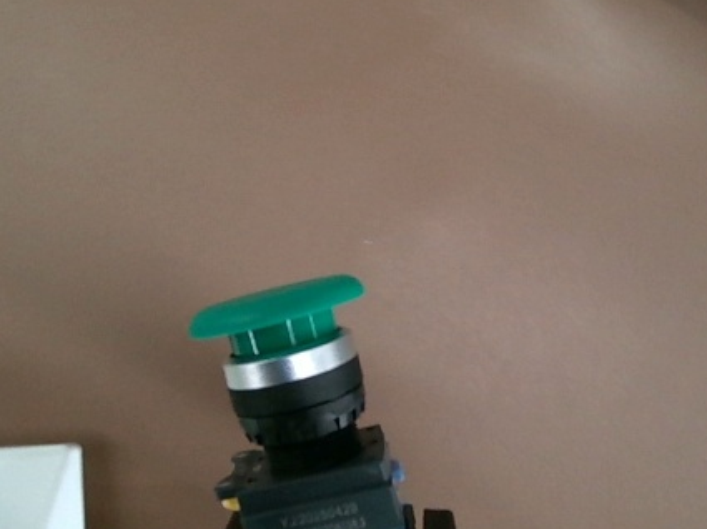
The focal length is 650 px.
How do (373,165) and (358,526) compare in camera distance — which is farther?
(373,165)

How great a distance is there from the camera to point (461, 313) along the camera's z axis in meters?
0.410

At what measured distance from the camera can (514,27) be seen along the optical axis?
42.8 centimetres

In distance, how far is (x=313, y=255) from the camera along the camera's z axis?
1.379 feet

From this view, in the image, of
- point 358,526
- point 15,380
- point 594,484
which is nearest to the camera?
point 358,526

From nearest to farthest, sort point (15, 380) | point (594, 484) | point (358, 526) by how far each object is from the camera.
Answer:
point (358, 526) → point (594, 484) → point (15, 380)

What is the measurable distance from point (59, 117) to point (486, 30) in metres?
0.287

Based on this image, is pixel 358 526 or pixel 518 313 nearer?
pixel 358 526

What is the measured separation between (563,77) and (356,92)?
5.32 inches

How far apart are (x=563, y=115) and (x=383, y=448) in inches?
13.19

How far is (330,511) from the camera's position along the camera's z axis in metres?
0.135

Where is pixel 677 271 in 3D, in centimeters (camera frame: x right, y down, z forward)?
(21.0, 0.5, 40.4)

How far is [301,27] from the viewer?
43.7cm

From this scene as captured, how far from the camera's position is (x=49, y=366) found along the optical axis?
1.387 ft

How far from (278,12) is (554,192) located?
8.51 inches

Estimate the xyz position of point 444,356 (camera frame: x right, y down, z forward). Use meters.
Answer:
(0.059, 0.059, 0.408)

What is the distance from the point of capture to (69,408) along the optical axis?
0.419 metres

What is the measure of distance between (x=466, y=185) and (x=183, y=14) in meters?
0.218

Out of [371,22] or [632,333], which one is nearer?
[632,333]

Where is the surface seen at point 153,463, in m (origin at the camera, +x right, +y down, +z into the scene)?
(-0.128, 0.128, 0.412)

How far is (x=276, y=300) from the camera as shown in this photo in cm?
14.1

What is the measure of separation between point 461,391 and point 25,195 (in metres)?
0.312

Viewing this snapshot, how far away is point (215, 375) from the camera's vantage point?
41.6 centimetres
